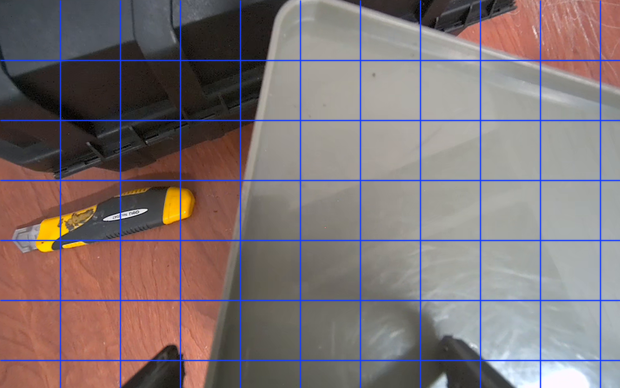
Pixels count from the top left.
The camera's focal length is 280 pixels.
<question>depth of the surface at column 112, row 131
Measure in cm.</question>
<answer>17.1 centimetres</answer>
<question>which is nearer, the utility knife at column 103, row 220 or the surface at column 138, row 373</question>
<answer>The surface at column 138, row 373</answer>
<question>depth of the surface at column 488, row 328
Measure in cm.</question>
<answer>10.6 centimetres</answer>
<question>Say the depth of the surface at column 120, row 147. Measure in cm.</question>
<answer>18.4 centimetres</answer>
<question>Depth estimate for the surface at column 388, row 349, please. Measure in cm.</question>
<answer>10.0 centimetres</answer>
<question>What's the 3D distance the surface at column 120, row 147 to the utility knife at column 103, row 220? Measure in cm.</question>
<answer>11.3 centimetres</answer>
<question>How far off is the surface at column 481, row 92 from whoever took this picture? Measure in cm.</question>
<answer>12.6 centimetres</answer>
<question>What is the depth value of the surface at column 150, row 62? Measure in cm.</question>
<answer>13.4 centimetres</answer>
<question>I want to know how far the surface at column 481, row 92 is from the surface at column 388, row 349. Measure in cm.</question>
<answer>11.1 centimetres</answer>
